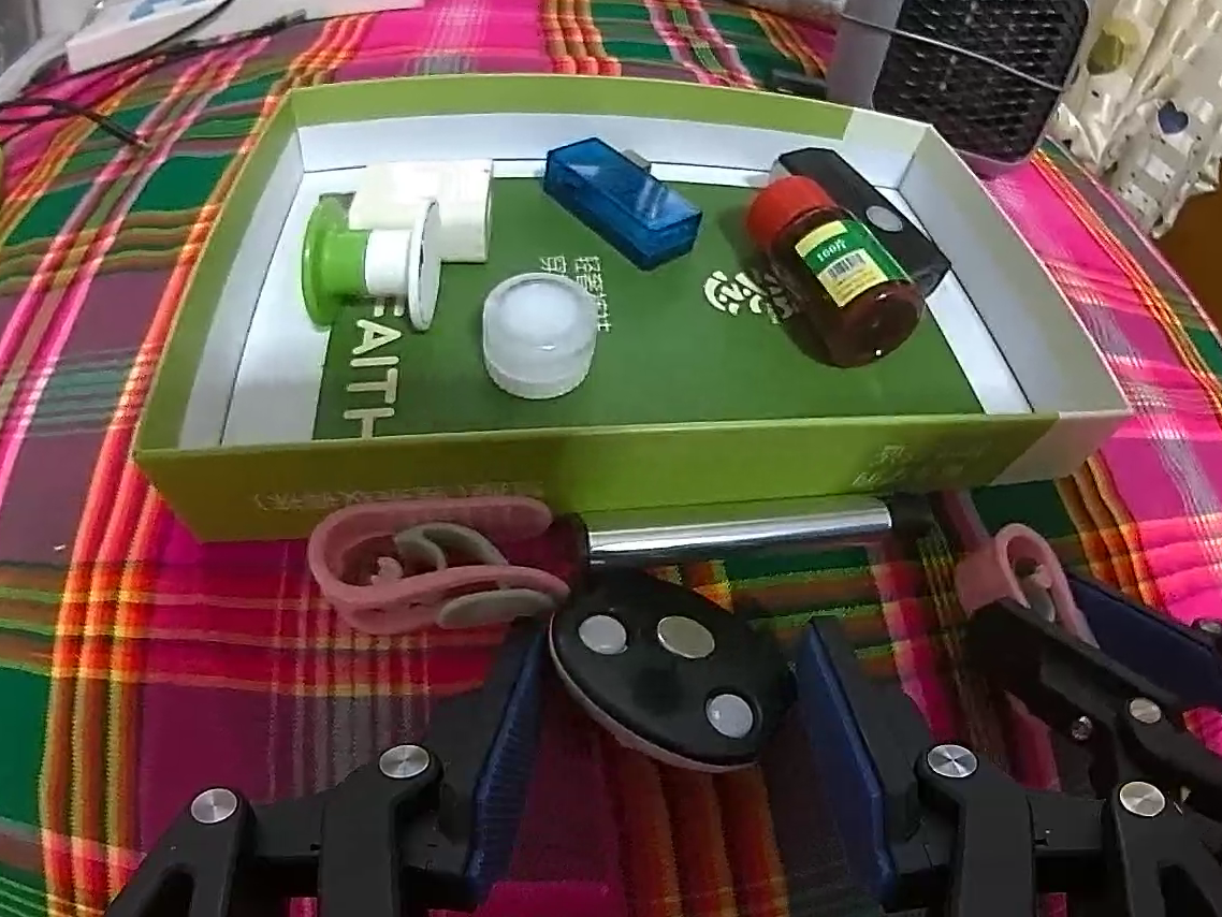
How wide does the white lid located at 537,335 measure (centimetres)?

3 cm

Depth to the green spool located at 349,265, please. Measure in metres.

0.14 m

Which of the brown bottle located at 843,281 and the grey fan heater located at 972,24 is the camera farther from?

The grey fan heater

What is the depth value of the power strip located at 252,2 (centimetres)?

26 cm

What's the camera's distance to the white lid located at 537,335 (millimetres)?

145 mm

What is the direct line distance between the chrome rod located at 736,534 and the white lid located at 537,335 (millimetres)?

62 mm

